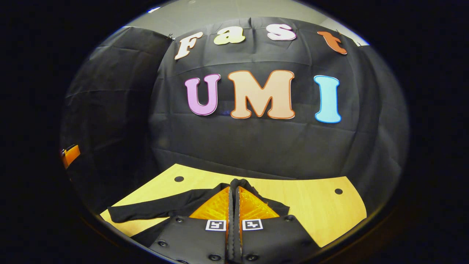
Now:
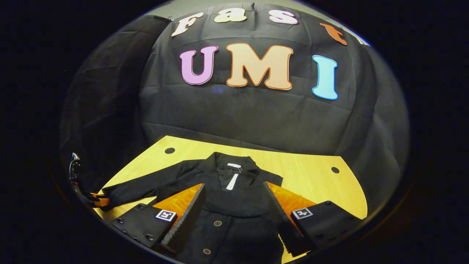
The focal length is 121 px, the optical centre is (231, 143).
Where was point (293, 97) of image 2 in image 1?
[296, 125]
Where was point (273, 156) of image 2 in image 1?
[277, 184]
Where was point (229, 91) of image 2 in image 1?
[234, 122]
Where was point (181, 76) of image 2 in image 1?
[187, 106]
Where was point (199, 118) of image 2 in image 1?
[207, 147]
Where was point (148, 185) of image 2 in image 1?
[159, 208]
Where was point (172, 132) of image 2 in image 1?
[181, 160]
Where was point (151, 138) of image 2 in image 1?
[162, 164]
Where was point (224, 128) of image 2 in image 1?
[231, 157]
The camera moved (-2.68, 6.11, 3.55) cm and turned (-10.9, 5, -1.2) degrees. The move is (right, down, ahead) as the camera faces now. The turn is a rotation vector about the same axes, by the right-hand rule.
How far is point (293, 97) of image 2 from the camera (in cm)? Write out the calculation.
Same point in image 1: (296, 125)
Lens distortion: too large to triangulate
Depth ≈ 54.2 cm
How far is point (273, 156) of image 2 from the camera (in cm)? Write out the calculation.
Same point in image 1: (277, 184)
Lens distortion: too large to triangulate
Depth ≈ 56.1 cm
